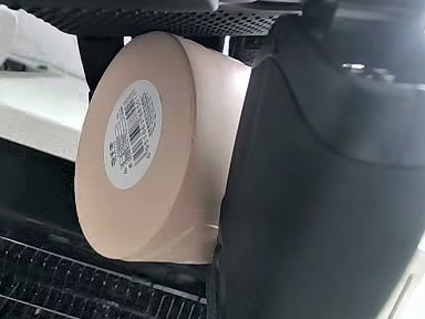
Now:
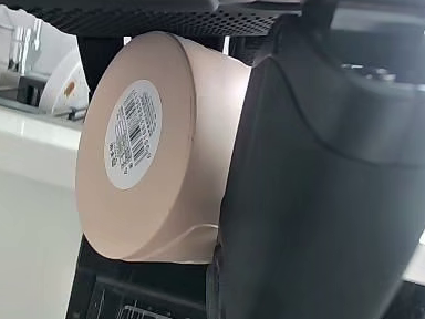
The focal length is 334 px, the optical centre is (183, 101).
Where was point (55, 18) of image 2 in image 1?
on the gripper
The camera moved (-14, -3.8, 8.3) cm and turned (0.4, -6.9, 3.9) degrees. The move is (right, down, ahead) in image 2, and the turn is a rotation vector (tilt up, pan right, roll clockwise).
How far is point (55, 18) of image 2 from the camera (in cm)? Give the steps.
In image 1: it moves with the camera, so can't triangulate
Depth ~ 9.6 cm
